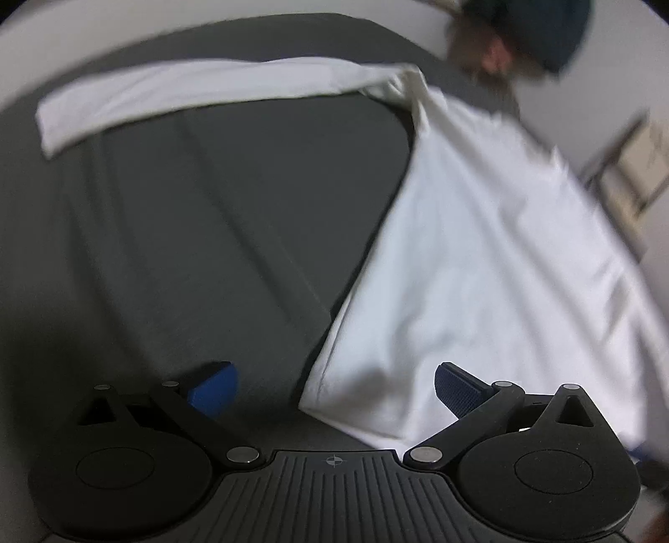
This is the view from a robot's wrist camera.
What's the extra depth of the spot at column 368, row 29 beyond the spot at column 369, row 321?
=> 30.7 cm
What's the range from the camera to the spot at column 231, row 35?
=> 29.2 cm
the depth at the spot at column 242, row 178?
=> 18.7 cm
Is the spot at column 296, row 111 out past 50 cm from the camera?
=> no
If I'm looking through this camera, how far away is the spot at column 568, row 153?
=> 131.3 cm
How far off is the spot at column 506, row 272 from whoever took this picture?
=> 23.6 cm
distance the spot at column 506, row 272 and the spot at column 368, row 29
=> 58.4 cm
